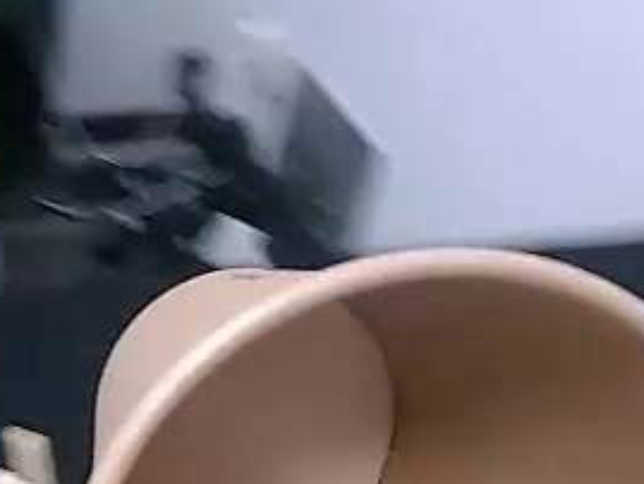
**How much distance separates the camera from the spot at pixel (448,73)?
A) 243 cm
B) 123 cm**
B

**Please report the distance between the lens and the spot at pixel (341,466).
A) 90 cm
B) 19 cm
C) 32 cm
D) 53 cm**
B

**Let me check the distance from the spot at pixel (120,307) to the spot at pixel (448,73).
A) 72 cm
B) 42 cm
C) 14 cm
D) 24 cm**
A

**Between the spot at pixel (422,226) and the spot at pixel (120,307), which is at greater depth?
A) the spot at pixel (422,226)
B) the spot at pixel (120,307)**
A

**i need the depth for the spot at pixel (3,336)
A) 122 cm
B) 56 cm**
B

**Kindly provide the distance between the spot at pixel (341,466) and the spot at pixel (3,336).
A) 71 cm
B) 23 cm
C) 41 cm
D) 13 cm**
C

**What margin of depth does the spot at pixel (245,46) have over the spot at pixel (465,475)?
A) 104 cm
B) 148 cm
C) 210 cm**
B

